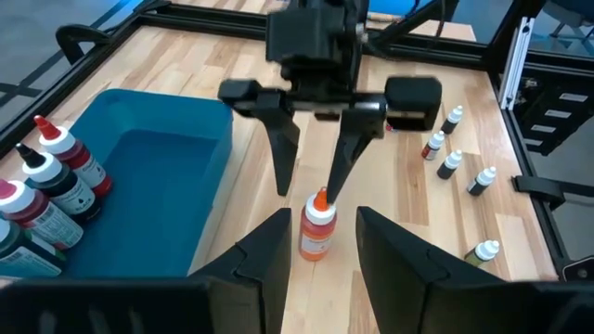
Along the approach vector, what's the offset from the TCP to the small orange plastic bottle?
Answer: 14.0 cm
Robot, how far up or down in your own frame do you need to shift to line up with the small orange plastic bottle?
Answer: 8.7 cm down
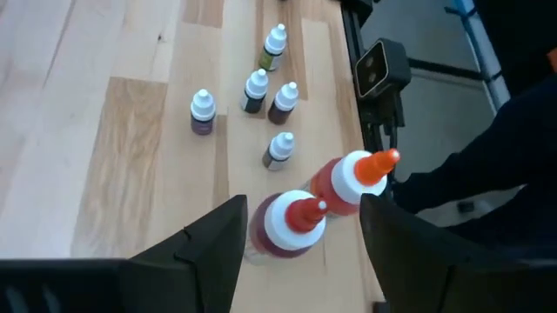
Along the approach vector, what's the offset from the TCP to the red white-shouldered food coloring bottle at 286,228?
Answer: 1.3 cm
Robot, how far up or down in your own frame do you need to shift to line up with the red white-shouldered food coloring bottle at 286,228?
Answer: 1.8 cm down
